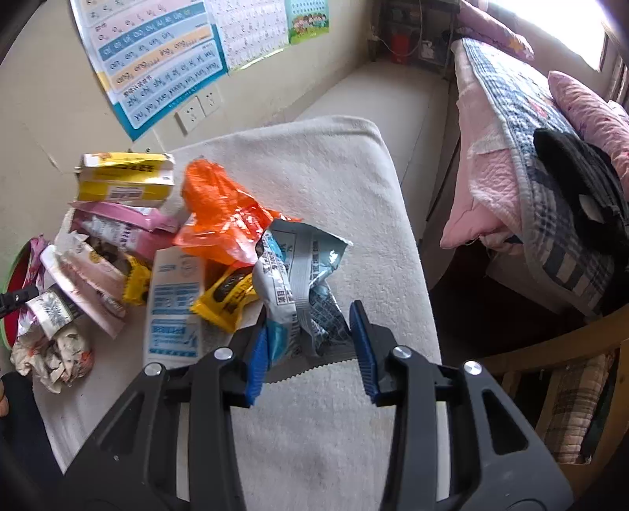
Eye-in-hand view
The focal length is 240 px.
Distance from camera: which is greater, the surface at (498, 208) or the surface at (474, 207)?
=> the surface at (474, 207)
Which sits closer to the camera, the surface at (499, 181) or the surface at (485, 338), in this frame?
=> the surface at (499, 181)
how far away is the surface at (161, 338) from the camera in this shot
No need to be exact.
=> approx. 135 millimetres
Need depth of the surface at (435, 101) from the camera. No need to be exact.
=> approx. 1176 millimetres
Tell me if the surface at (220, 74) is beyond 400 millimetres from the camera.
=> yes
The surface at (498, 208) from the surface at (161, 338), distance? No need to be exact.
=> approx. 311 millimetres
